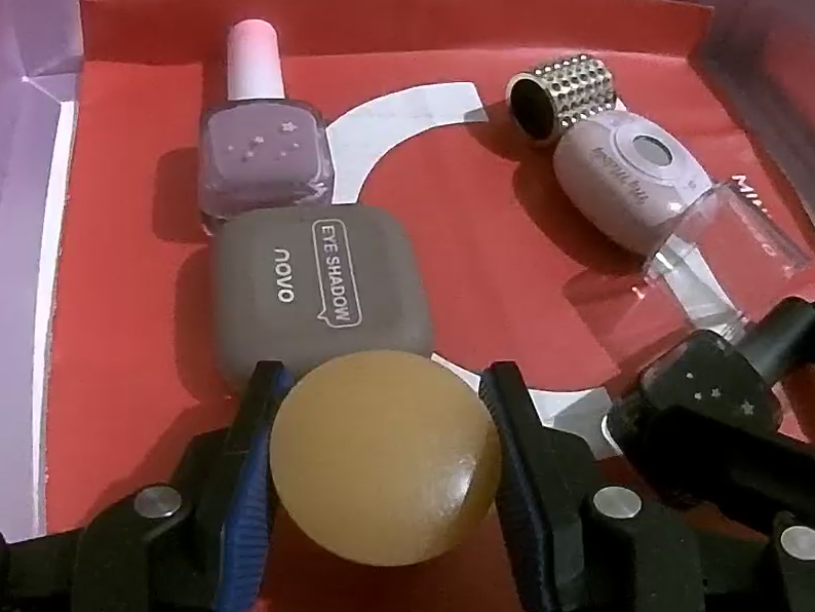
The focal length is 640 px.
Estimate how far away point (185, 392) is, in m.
0.135
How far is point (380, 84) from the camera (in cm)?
21.5
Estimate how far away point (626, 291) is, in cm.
17.6
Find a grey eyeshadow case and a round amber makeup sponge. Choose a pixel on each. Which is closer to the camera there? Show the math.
Grey eyeshadow case: at (311, 284), depth ≈ 13.9 cm
Round amber makeup sponge: at (385, 456), depth ≈ 9.4 cm
Comparison: 9.4 < 13.9
Closer: round amber makeup sponge
